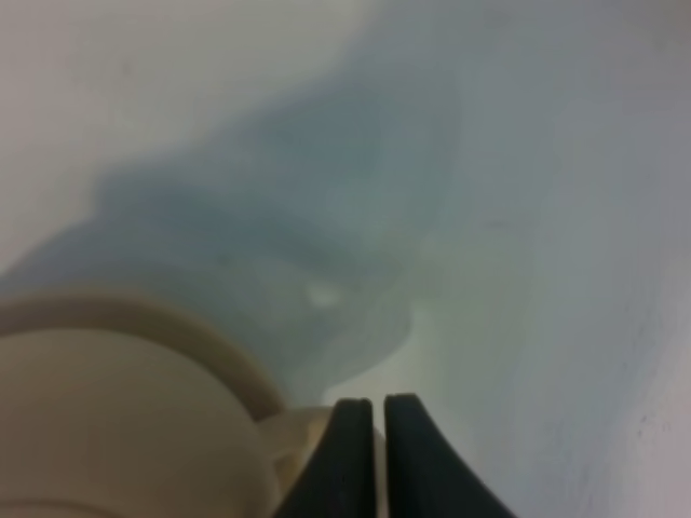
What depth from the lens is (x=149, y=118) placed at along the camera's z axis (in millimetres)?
158

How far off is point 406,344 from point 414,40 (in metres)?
0.081

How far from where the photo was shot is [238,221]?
0.165 meters

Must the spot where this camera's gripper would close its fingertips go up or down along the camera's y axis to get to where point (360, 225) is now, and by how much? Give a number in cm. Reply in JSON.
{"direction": "up", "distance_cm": 3.9}

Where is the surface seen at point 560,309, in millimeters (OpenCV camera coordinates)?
(61, 14, 188)

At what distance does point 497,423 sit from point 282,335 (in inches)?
2.62

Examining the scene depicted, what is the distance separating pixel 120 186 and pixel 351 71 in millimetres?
64

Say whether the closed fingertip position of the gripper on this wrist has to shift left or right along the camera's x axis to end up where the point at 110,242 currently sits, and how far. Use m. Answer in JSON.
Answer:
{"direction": "left", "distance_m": 0.060}

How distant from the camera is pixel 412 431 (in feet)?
0.329

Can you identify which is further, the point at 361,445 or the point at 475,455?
the point at 475,455

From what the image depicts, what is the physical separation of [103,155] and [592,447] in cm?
15.9

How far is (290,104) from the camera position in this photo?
0.165 metres

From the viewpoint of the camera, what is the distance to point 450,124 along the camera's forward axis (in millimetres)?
174

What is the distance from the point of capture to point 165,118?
15.9cm

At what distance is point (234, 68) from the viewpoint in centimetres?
16.1

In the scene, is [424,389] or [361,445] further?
[424,389]

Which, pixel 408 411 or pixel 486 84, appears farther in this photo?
pixel 486 84

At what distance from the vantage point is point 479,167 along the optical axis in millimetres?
177

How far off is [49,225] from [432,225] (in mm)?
95

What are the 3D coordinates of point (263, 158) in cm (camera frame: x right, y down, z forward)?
(-2.1, -2.6, 16.5)

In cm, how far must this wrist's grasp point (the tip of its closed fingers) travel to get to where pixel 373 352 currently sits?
5.8

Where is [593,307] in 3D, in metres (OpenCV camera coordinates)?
(0.071, 0.014, 0.191)

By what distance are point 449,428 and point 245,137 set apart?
98 millimetres

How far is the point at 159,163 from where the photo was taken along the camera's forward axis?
0.160 metres

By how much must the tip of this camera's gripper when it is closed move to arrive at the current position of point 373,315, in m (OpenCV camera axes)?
(0.004, -0.015, 0.056)
